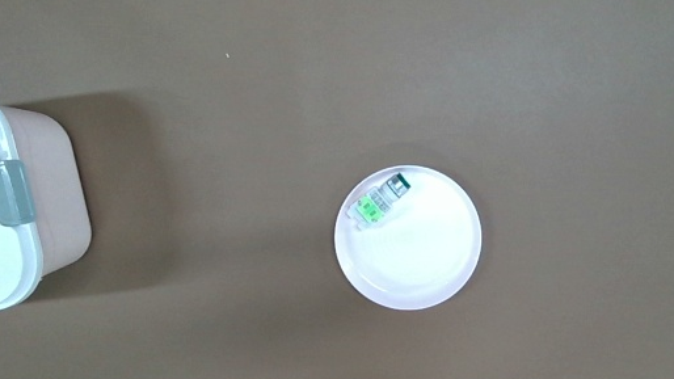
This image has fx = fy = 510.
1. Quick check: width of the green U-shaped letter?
no green U-shaped letter visible
